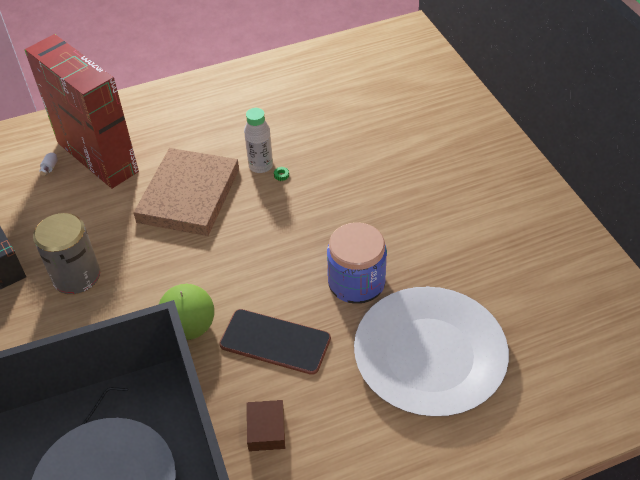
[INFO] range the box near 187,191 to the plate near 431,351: 0.48 meters
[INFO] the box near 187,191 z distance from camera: 1.38 meters
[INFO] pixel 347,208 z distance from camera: 1.38 meters
